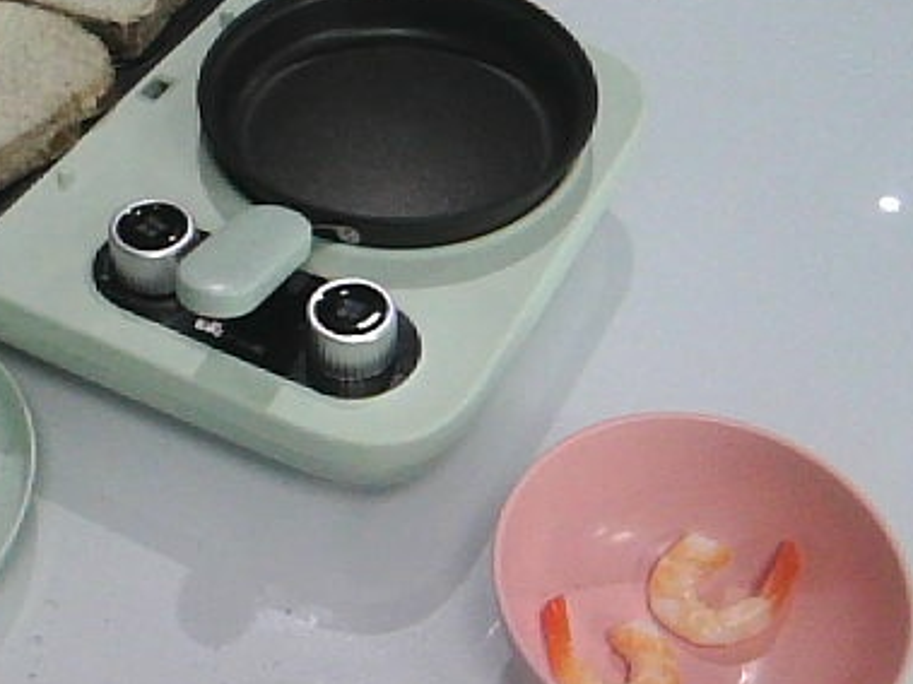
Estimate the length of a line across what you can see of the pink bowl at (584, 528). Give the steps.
True size ≈ 13.3 cm
Opposite edges: (496, 531), (910, 643)
Size in the image = √((910 − 496)² + (643 − 531)²) = 429 px
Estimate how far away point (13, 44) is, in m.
0.52
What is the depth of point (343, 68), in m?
0.54
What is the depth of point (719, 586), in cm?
43.2
